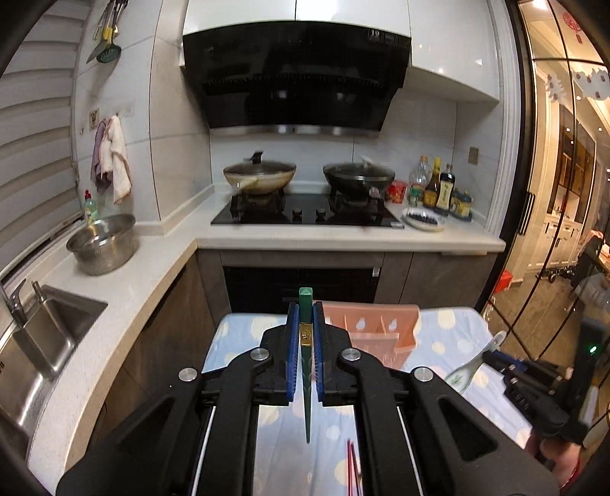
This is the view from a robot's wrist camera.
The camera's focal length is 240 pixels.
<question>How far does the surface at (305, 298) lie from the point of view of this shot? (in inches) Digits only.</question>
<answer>4.5</answer>
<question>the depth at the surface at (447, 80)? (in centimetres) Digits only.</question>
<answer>67.6</answer>
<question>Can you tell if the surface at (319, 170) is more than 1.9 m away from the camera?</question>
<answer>no</answer>
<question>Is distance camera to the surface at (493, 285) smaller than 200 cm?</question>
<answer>yes</answer>
